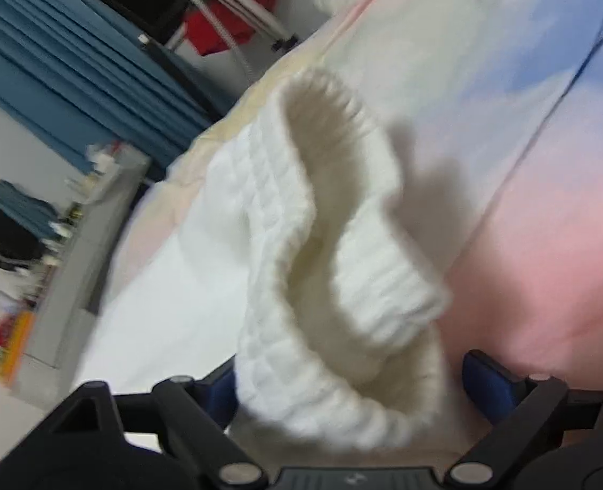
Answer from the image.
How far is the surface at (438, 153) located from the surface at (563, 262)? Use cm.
~10.4 cm
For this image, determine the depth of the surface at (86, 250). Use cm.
~146.4 cm
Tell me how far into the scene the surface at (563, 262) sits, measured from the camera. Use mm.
~124 mm
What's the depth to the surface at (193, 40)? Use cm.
~137.6 cm
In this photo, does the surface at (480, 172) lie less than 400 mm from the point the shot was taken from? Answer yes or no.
yes
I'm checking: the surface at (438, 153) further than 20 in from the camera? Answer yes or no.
no
